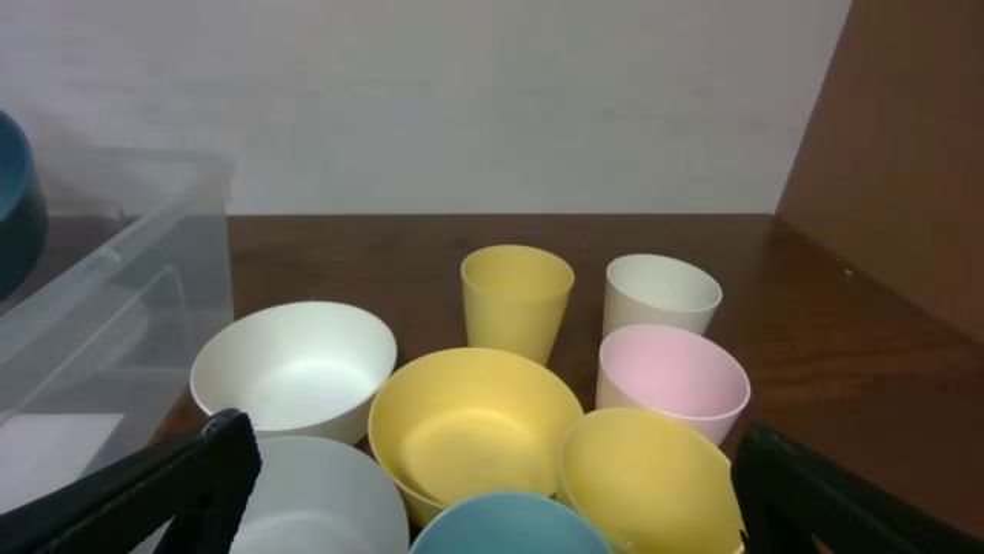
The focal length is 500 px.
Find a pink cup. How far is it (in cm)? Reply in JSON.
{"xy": [671, 374], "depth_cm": 30.6}
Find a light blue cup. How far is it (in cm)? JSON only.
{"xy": [503, 522], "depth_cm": 19.4}
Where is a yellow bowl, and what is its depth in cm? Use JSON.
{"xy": [472, 414], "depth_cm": 33.3}
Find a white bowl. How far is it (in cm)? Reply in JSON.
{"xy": [295, 367], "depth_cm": 35.6}
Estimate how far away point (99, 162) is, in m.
0.341
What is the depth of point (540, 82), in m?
0.571
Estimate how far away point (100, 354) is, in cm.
24.5
